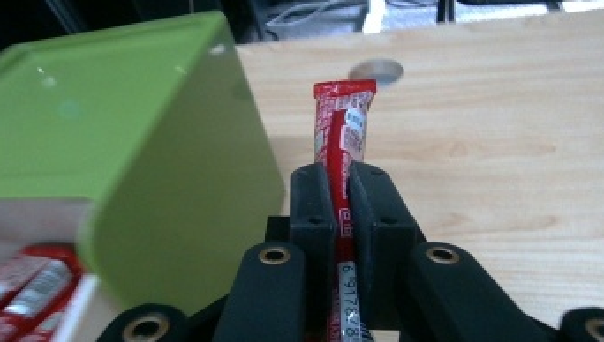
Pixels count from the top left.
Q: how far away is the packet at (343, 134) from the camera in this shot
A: Roughly 122 mm.
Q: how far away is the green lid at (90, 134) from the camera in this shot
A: Roughly 134 mm.
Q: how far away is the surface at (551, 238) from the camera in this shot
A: Roughly 204 mm.
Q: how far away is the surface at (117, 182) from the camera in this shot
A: Roughly 109 mm.
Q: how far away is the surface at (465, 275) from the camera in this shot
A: Roughly 63 mm.
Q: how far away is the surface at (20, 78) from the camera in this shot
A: Roughly 192 mm.
